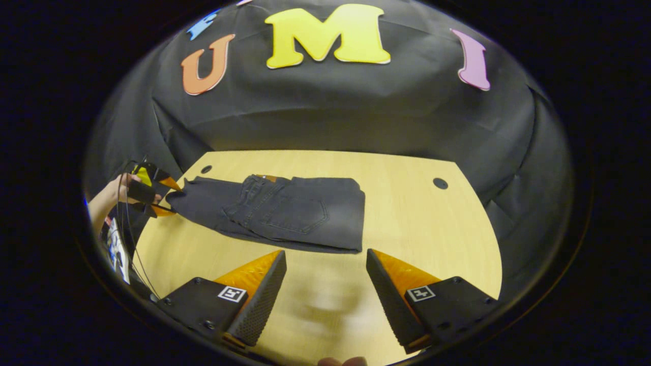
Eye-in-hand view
Q1. distance camera point [399, 268]
A) 10.6 centimeters
B) 6.8 centimeters
A1. A)

Q2. Looking from the camera, how much further away is point [208, 229] than point [438, 276]?
A) 37.8 centimeters
B) 20.7 centimeters
C) 11.3 centimeters
A2. C)

Q3. Say whether point [282, 83] is located less than 90 centimeters from the camera that shot this.
A) Yes
B) No
A3. A)

Q4. How far into the scene is point [314, 255], counting from the camera?
A) 11.2 centimeters
B) 18.4 centimeters
C) 49.1 centimeters
D) 30.0 centimeters
A4. D)

Q5. Out of point [403, 203] and point [277, 222], which one is the farther away?
A) point [277, 222]
B) point [403, 203]
A5. B)

Q6. From point [403, 203], how far is point [277, 222]?
A) 48.9 centimeters
B) 31.2 centimeters
A6. B)

Q7. Could you tell me how far apart point [438, 276] and point [282, 83] really are?
A) 49.5 centimeters
B) 72.5 centimeters
C) 33.8 centimeters
A7. B)

Q8. How distant is point [399, 268] from point [208, 229]?
A) 44.6 centimeters
B) 73.8 centimeters
A8. A)

